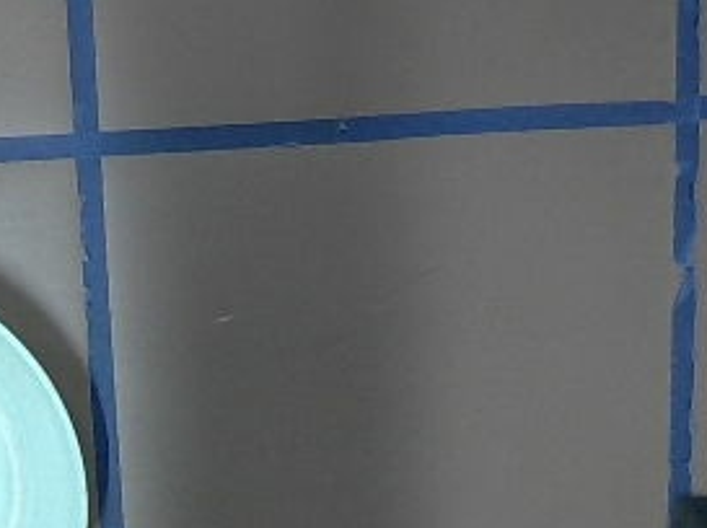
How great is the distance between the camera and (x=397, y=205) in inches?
19.40

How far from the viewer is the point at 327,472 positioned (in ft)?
1.666

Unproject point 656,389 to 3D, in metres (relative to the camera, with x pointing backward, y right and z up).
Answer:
(-0.524, 0.125, -0.052)

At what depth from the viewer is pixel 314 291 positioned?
493 mm

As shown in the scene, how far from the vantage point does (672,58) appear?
0.501 m

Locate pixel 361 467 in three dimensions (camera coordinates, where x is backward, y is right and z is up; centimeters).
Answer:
(-50.9, 0.3, -8.5)

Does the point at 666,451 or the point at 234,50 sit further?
the point at 666,451

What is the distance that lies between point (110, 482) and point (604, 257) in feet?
0.733

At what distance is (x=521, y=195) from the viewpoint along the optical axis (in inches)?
19.69

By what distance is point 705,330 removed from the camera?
1.717 feet

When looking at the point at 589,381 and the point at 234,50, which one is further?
the point at 589,381

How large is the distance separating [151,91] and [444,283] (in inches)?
5.58

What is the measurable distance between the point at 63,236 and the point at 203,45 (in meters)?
0.094

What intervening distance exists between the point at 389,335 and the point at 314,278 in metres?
0.039

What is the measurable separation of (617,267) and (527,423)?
74 millimetres

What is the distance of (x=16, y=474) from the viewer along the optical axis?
1.570ft

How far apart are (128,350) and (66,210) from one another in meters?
0.062

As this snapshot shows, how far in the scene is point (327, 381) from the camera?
501 millimetres

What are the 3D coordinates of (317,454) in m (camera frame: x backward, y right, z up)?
(-0.506, -0.015, -0.079)

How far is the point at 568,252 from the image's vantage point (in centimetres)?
50.8

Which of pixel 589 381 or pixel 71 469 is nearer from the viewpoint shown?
pixel 71 469
